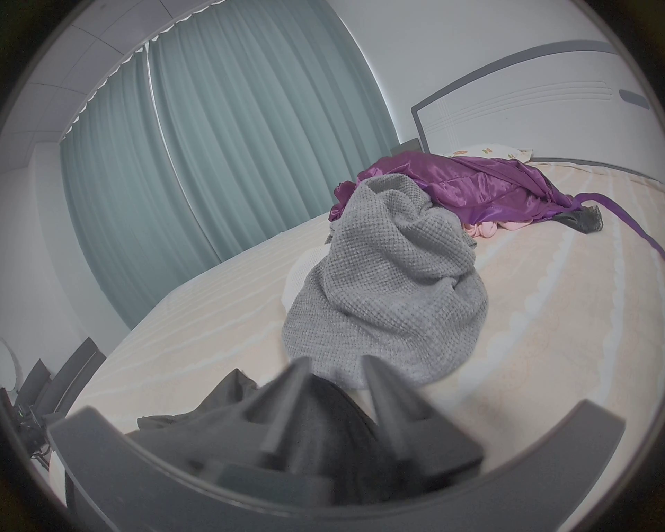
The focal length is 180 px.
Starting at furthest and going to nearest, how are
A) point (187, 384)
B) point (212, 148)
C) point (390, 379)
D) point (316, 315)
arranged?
point (212, 148) > point (187, 384) > point (316, 315) > point (390, 379)

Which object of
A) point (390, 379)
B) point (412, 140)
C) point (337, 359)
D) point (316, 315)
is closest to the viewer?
point (390, 379)

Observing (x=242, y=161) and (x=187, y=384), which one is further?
(x=242, y=161)

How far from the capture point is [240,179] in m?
1.118

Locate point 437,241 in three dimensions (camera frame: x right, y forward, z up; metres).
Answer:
(0.070, 0.108, 0.016)

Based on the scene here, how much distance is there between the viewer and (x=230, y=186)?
1119mm

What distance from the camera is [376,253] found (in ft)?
0.409

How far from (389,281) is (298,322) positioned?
0.083 metres

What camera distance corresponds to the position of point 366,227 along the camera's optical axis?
0.119 m

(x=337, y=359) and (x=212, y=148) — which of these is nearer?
(x=337, y=359)

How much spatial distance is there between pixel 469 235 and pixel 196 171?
157.1cm

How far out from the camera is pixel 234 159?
3.481 ft

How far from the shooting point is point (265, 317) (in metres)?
0.236

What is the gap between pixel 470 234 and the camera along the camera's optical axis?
0.671ft

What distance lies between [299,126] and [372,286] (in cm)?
141.3

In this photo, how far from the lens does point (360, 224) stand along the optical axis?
0.397 feet

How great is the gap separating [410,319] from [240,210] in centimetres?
137.7

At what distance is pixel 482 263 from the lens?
0.159 metres

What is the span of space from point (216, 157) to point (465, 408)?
156.5 cm

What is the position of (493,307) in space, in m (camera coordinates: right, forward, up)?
(0.130, 0.113, -0.033)

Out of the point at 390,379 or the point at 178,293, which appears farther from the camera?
the point at 178,293

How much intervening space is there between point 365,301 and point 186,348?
31.8 cm

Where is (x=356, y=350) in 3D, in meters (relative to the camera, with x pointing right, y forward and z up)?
(0.016, 0.107, -0.054)
